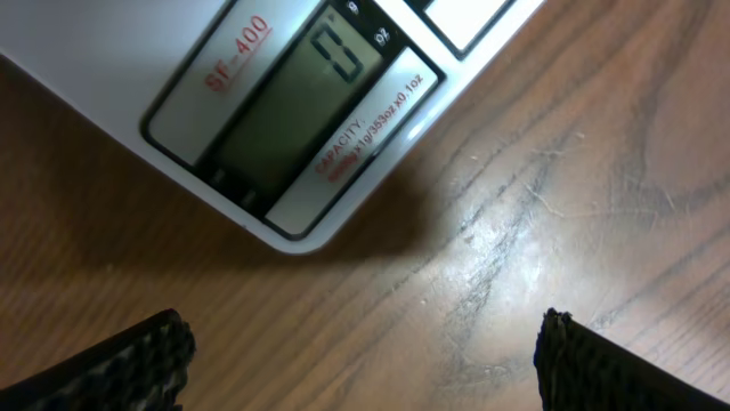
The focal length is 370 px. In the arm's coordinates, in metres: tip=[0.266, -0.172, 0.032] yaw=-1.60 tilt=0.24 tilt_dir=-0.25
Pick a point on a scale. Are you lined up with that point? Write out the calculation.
Scale: at (136, 57)
Spot straight below the gripper: (358, 270)
Error right in the image ≈ -0.059 m
Error up in the image ≈ 0.070 m
Image right, in the arm's axes = (cos(yaw), sin(yaw)) = (cos(-1.60), sin(-1.60)) = (-0.029, -1.000)
Image up, in the arm's axes = (-sin(yaw), cos(yaw)) = (1.000, -0.029)
Move = error right × image right + error up × image up = -0.059 × (-0.029, -1.000) + 0.070 × (1.000, -0.029) = (0.072, 0.057) m
Target = tip + move = (0.266, -0.172) + (0.072, 0.057) = (0.338, -0.115) m
Length of the move = √(0.072² + 0.057²) = 0.092 m
Lined up (within 0.02 m)? 0.092 ≥ 0.02, so no
